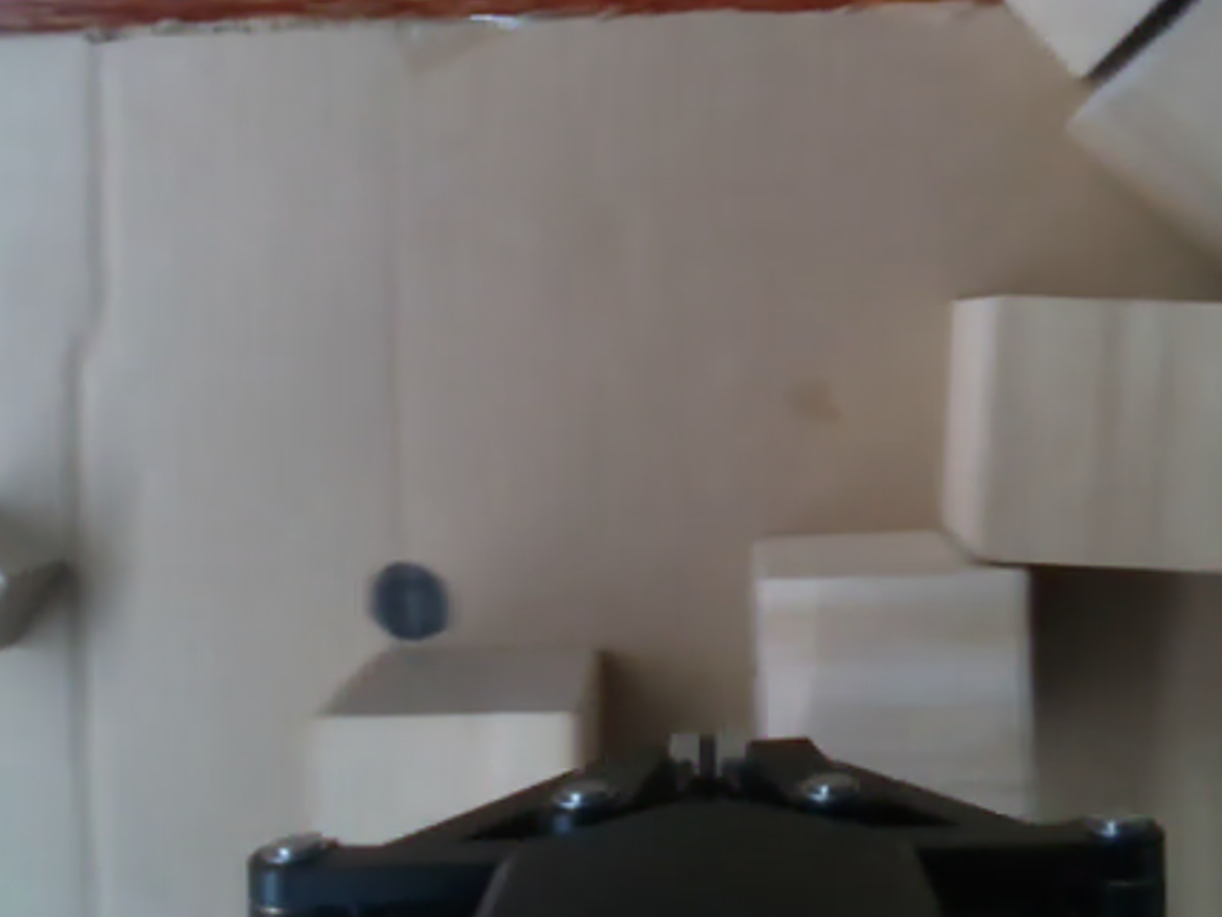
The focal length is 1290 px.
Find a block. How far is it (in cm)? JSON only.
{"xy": [1100, 424], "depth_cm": 29.1}
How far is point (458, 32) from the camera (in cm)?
34.8
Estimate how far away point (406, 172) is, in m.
0.35
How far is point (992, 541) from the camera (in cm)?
29.4
